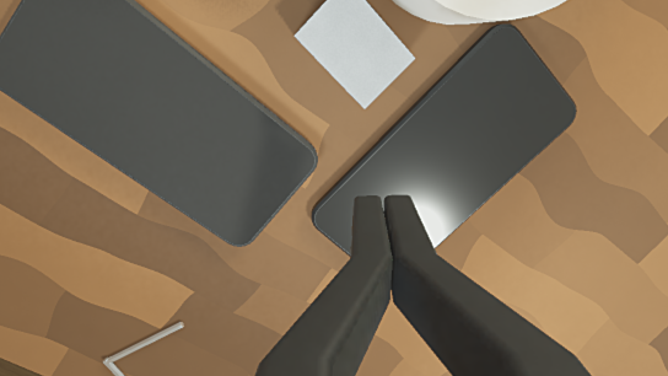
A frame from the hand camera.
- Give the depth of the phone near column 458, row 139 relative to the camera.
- 0.223 m
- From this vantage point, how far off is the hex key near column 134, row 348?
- 0.253 m
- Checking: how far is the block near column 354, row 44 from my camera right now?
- 0.190 m
